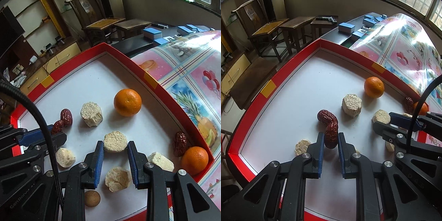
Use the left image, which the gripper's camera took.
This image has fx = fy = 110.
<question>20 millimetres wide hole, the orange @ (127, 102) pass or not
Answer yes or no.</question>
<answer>No</answer>
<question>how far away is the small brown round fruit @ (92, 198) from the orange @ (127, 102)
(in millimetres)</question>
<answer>About 118 millimetres</answer>
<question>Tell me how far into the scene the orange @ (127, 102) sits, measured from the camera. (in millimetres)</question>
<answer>About 119 millimetres</answer>
